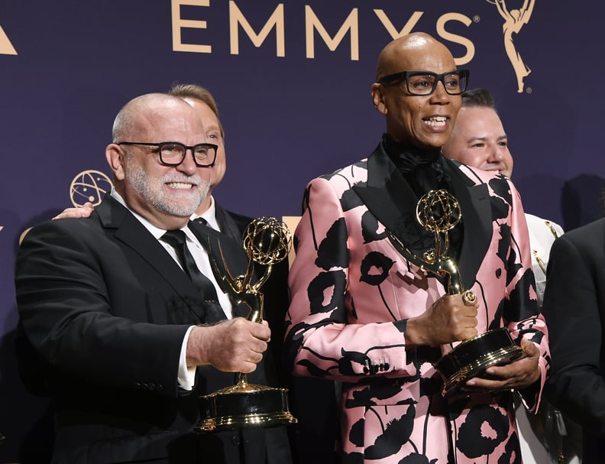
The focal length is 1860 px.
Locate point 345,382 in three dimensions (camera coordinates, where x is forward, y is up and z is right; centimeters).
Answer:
(444, -36, 10)

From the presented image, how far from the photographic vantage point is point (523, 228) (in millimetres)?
4703

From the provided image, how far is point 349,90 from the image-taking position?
7.11m

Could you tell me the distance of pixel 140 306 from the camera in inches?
174

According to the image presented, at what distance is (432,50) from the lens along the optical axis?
15.2 ft

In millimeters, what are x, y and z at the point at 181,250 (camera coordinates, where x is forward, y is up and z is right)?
(4758, -47, -310)

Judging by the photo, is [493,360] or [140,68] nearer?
[493,360]

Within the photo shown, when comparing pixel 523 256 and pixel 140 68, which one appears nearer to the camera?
pixel 523 256

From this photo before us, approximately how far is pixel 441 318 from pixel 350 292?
51 cm

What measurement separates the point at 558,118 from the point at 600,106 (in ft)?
0.74

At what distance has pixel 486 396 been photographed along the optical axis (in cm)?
438

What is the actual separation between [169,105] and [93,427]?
0.97 meters

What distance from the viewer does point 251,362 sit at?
377cm

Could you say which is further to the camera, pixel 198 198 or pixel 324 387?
pixel 324 387

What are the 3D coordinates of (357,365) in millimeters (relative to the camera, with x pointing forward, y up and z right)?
(4160, -300, 122)

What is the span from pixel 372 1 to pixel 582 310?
8.90 feet

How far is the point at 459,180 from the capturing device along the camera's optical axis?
476cm

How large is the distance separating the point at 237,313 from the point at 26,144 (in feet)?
5.59

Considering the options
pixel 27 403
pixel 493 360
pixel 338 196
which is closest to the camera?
pixel 493 360

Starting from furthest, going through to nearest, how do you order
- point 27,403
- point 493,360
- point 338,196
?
point 27,403
point 338,196
point 493,360

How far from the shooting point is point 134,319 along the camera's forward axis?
14.4 feet

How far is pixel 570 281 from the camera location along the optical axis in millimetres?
4855

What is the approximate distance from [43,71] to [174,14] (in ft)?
1.96
